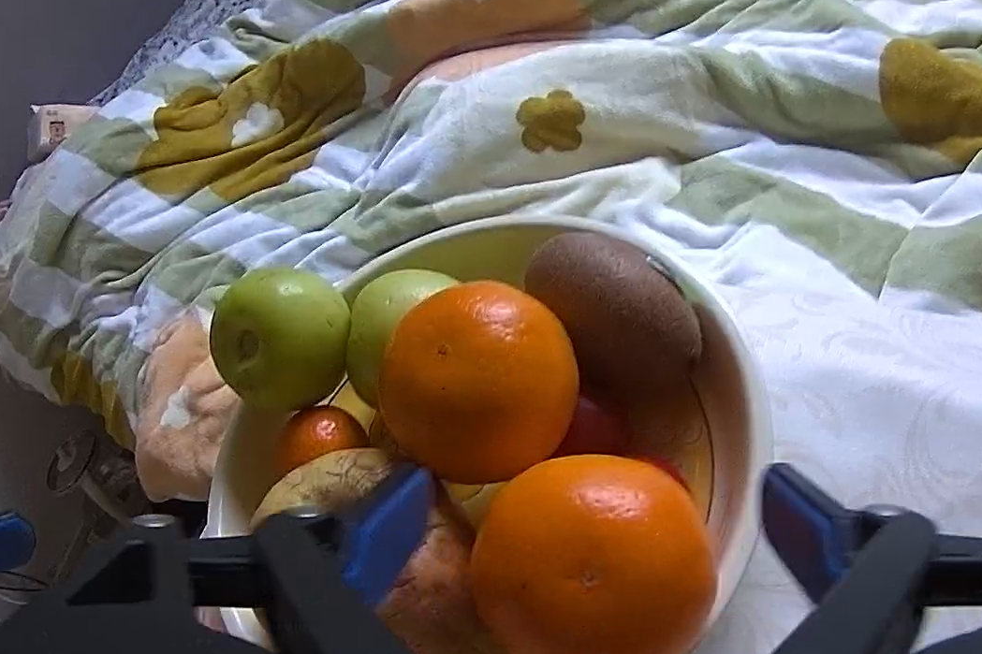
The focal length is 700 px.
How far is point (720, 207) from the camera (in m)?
0.541
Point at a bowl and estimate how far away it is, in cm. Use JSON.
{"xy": [733, 459], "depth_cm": 19.7}
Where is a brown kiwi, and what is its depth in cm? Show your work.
Pixel: (635, 332)
Endpoints: (566, 233), (664, 383)
Size in the image = √((664 − 566)² + (383 − 233)²) = 179 px
True size ≈ 5.7 cm
Depth = focal length × true size / size in the image = 700 × 5.7 / 179 = 22.3 cm
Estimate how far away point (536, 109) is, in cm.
61.2
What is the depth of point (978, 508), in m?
0.185
